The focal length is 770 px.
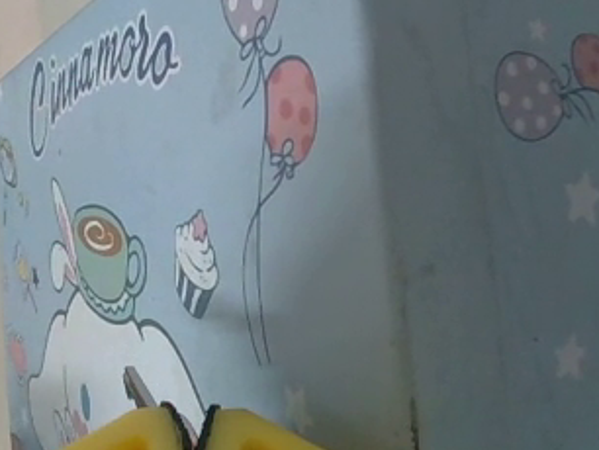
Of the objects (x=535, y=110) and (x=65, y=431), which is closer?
(x=535, y=110)

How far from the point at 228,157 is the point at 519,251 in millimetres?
40

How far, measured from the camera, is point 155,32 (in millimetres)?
122

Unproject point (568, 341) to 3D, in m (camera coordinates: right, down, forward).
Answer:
(0.033, 0.014, 0.102)

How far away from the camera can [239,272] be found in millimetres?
107

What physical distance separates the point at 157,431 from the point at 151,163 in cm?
5.4

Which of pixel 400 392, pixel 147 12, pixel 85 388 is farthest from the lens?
pixel 85 388

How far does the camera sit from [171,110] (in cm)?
12.0

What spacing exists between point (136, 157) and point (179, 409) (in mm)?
43

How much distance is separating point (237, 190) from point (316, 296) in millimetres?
21

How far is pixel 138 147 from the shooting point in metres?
0.130

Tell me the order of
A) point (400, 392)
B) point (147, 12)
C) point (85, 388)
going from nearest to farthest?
point (400, 392) < point (147, 12) < point (85, 388)

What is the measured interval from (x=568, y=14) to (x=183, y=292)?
0.068 meters

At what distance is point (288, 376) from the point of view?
100mm

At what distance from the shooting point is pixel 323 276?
0.304 ft

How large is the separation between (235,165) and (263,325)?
2.2cm

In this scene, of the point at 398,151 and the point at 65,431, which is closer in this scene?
the point at 398,151

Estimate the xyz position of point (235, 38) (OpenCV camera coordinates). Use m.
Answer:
(-0.009, -0.025, 0.103)

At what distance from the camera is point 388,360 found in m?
0.085

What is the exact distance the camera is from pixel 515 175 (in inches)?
3.87

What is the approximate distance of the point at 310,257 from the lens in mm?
94

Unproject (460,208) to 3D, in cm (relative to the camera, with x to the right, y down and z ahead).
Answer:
(1.8, -0.2, 9.0)

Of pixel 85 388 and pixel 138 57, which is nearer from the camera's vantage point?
pixel 138 57
